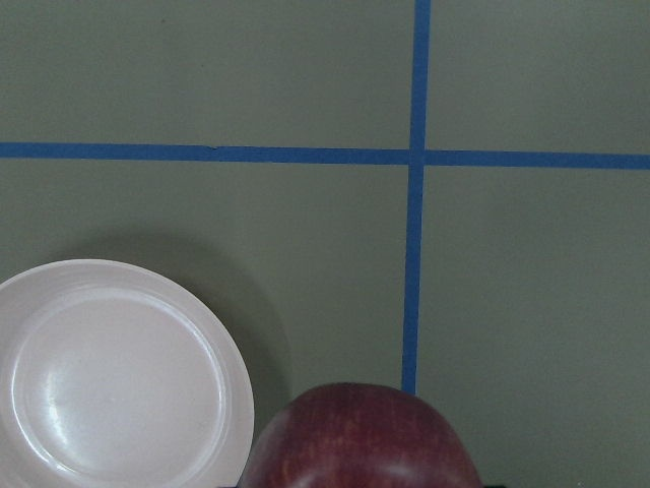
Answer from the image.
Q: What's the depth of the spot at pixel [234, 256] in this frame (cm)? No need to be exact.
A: 32 cm
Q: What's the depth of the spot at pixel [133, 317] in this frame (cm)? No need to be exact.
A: 32 cm
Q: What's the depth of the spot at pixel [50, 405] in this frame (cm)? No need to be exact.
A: 32 cm
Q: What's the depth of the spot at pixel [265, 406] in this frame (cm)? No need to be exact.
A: 33 cm
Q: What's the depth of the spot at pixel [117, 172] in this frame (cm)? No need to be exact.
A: 31 cm
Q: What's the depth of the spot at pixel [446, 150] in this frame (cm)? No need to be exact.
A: 31 cm
